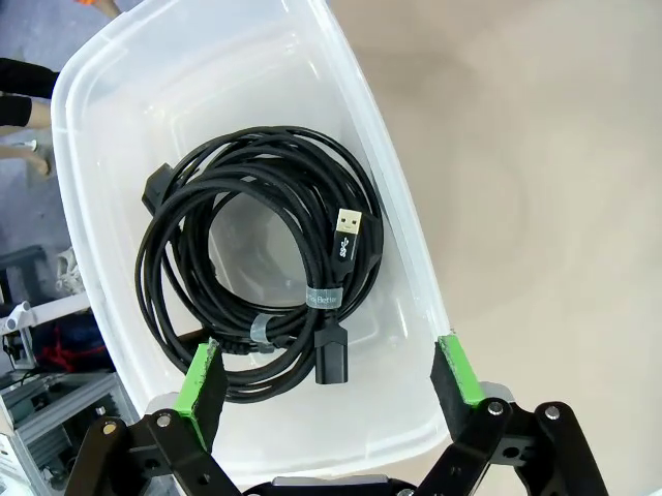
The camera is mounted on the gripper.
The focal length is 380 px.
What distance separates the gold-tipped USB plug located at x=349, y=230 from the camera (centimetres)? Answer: 22.5 cm.
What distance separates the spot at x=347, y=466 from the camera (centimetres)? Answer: 20.3 cm.
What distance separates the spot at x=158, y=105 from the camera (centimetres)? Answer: 29.7 cm.
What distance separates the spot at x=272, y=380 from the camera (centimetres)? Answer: 22.7 cm.
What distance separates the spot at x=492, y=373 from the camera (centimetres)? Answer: 29.5 cm.
